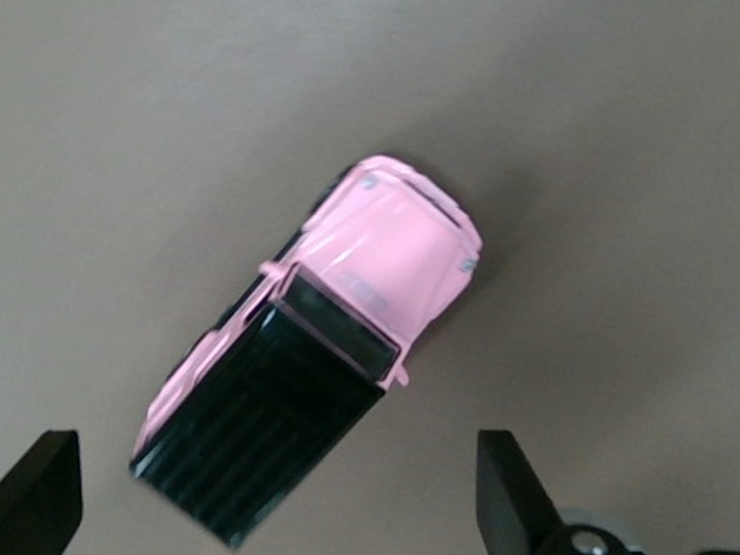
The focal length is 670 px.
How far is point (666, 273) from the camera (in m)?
0.220
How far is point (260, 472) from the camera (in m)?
0.189
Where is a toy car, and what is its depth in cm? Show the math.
Position in the image: (314, 344)
Endpoints: (180, 506), (443, 193)
Apparent size = sqrt((443 - 180)^2 + (506 - 193)^2) = 409 px
True size: about 11.9 cm
Distance = focal length * true size / apparent size = 670 * 11.9 / 409 = 19.5 cm
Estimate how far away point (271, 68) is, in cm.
21.7
